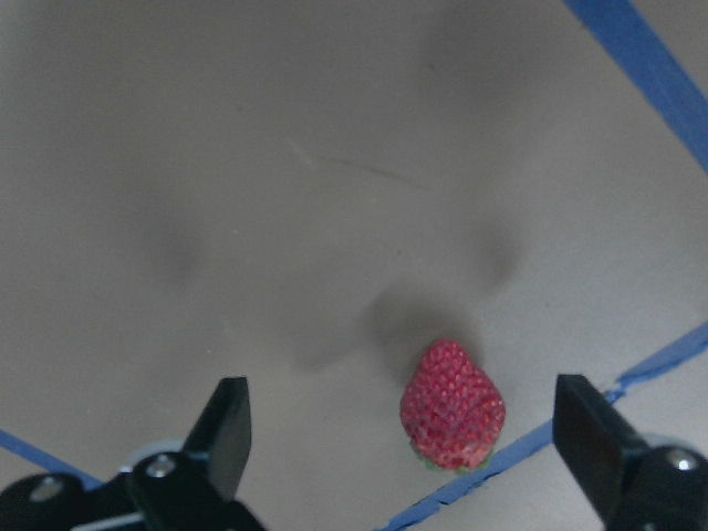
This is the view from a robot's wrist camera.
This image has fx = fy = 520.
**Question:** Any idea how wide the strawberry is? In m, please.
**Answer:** The width of the strawberry is 0.030 m.

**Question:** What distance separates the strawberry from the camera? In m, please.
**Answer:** The camera sees the strawberry at a depth of 0.150 m.

